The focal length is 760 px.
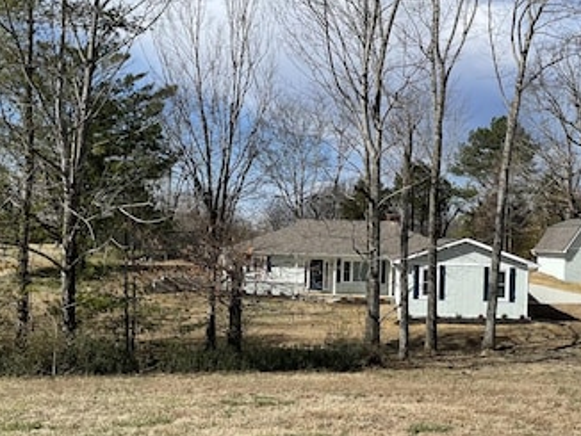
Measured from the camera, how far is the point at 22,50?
15.2 meters

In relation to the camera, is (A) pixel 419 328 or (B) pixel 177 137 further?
(A) pixel 419 328

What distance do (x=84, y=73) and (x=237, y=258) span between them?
6.69m

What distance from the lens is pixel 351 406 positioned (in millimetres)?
8075

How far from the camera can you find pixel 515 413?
7.74 metres

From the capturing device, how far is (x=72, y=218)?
1411 centimetres

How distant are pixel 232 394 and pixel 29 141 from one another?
797cm

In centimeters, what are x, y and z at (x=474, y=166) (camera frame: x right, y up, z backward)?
(1263, 352, -5109)

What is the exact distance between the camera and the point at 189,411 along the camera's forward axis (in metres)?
7.68

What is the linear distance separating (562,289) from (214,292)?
2459 centimetres

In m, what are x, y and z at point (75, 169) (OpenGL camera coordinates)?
(-3.72, 0.82, -13.72)

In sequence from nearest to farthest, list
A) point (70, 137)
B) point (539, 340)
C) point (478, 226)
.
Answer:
point (70, 137) → point (539, 340) → point (478, 226)

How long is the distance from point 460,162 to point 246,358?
1561 inches

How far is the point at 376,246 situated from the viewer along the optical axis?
54.8ft

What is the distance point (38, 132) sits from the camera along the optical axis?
1570cm

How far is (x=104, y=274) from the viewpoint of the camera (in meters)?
16.5

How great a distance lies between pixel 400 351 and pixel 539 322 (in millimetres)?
9339

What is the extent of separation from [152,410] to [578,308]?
2448cm

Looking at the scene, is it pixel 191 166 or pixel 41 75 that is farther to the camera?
pixel 191 166

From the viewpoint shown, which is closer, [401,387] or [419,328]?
[401,387]

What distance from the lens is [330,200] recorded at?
2015 inches

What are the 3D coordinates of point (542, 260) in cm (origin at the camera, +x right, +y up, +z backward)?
(1505, -254, -4389)

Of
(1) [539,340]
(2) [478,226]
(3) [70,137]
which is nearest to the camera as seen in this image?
(3) [70,137]
